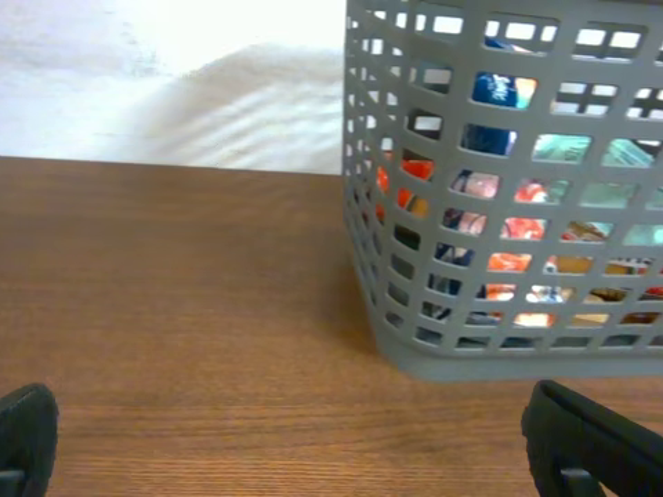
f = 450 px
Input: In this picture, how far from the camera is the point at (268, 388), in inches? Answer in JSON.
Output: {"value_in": 12.2}
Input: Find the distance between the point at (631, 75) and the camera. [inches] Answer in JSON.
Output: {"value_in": 7.5}
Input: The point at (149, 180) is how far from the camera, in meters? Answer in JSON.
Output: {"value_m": 0.558}
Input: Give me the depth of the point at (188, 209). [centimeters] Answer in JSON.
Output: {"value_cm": 50.7}
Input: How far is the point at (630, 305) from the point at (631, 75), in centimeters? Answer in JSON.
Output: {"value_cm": 16.0}
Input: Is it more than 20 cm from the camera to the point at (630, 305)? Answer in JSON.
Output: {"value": true}
